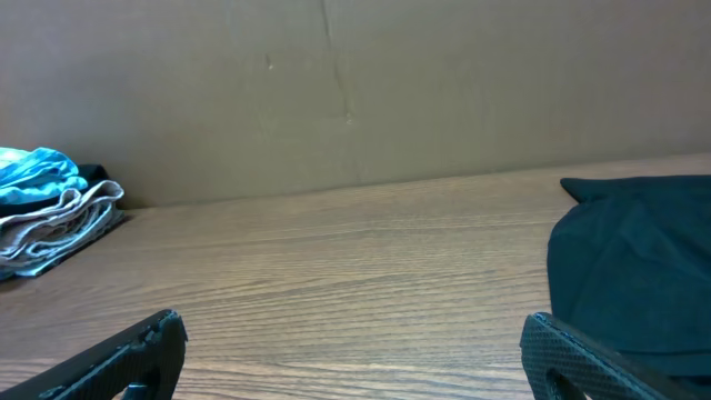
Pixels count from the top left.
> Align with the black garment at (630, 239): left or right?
Right for the black garment at (630, 239).
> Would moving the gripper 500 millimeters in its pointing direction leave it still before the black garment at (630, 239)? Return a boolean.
false
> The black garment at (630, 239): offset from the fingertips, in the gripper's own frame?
You'd move 275 millimeters right, 113 millimeters down and 237 millimeters forward.
